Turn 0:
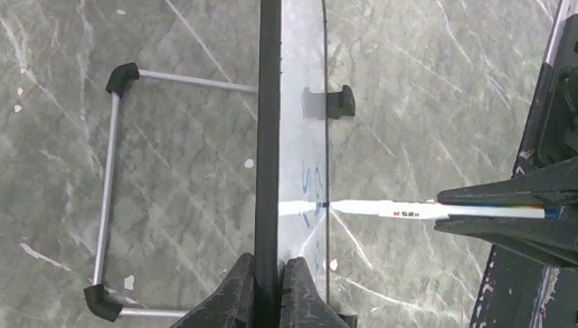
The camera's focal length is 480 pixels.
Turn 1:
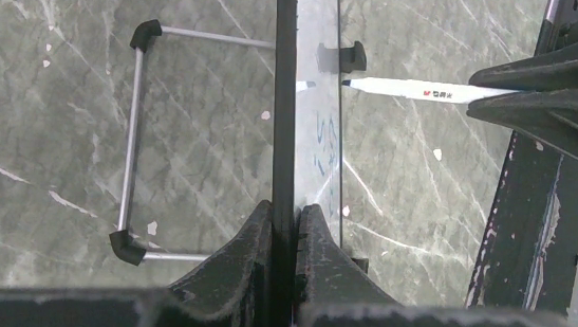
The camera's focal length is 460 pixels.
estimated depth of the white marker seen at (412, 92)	23.2 centimetres
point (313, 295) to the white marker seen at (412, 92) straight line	17.5 centimetres
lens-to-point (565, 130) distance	22.7 centimetres
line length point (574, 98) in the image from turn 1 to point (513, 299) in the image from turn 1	25.9 centimetres
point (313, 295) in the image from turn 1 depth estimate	7.8 centimetres
